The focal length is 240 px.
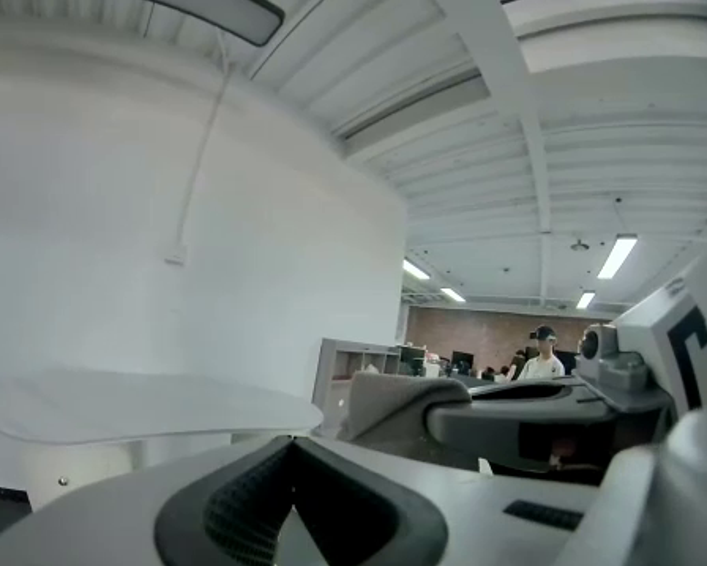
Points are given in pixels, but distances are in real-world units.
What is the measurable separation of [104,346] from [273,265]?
953mm

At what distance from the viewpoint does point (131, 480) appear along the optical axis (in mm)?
39

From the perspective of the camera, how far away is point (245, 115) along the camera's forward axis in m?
1.209

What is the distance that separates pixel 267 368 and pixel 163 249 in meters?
0.845

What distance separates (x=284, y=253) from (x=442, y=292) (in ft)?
15.468

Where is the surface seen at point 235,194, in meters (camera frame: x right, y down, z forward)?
(-0.599, -0.493, 1.156)

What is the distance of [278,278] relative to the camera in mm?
1334

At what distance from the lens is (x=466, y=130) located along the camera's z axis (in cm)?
162.3

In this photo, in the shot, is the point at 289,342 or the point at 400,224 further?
the point at 400,224

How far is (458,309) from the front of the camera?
5.851m

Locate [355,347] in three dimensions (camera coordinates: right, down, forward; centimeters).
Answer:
(2.6, 46.0, 168.9)

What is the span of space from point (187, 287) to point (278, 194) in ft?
2.523

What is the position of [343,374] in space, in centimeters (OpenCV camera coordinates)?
(-5.9, 67.7, 170.2)

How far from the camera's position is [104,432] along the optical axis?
298mm

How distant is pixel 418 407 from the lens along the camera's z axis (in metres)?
0.143

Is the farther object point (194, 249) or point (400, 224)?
point (400, 224)

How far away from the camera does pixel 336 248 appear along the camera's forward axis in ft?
5.640

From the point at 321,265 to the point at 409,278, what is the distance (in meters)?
3.616

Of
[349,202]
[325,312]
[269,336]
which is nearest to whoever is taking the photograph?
[269,336]

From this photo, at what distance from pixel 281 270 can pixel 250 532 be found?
4.483 ft

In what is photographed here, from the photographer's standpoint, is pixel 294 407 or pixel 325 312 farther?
pixel 325 312

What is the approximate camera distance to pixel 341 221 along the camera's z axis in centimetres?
177.1

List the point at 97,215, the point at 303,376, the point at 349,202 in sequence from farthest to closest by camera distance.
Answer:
the point at 349,202, the point at 303,376, the point at 97,215
